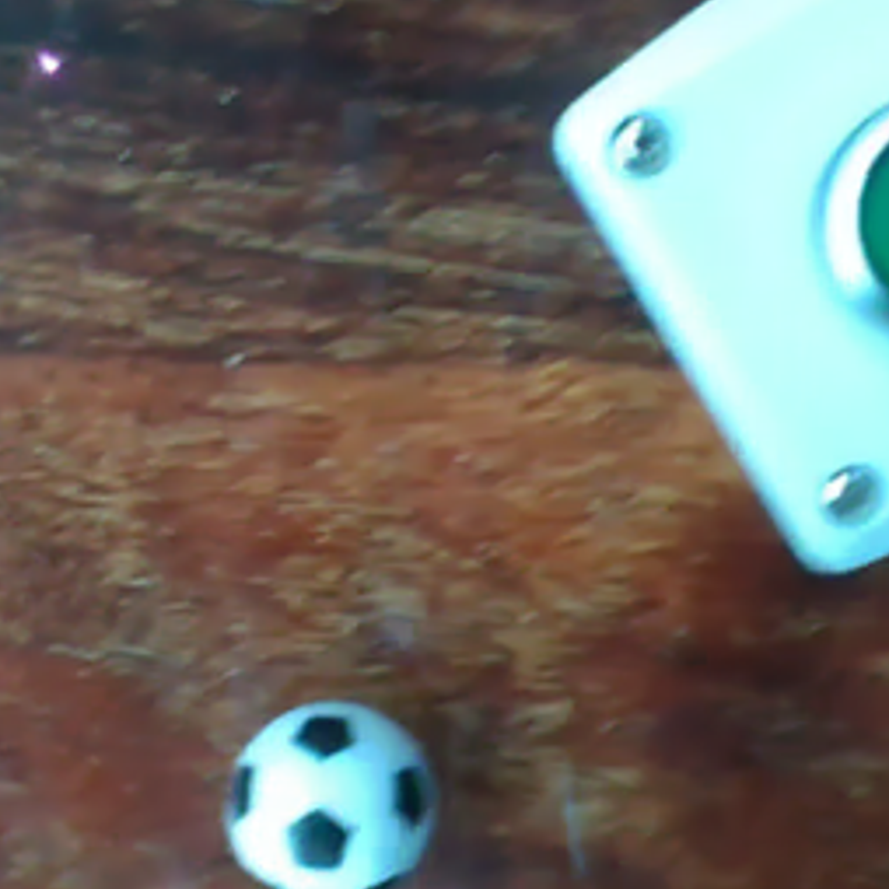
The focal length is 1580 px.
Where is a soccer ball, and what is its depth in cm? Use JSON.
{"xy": [334, 799], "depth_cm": 26.2}
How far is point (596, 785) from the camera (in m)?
0.292
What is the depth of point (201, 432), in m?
0.283
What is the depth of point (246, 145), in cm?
27.2
